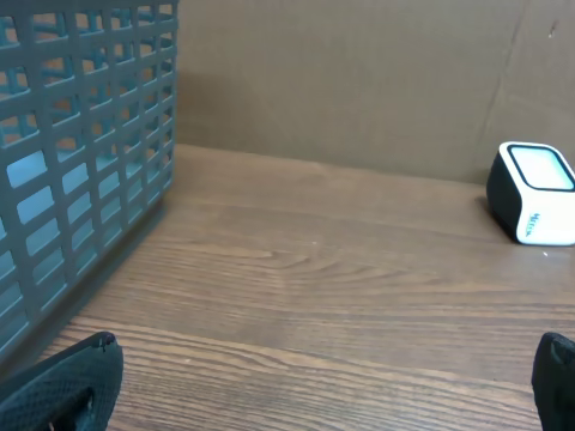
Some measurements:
the spot at x=476, y=350 distance from viewpoint: 304 millimeters
camera-to-spot at x=543, y=171 distance: 448 millimeters
the spot at x=374, y=156 camera distance: 611 millimeters
depth order the spot at x=286, y=49 vs the spot at x=147, y=152 - farther: The spot at x=286, y=49
camera depth of the spot at x=418, y=139: 582 millimeters
the spot at x=343, y=66 camera depth: 557 millimeters
distance from the spot at x=343, y=66 to the spot at x=476, y=350: 420 millimeters
Euclidean the spot at x=543, y=171–the spot at x=147, y=152: 449 millimeters
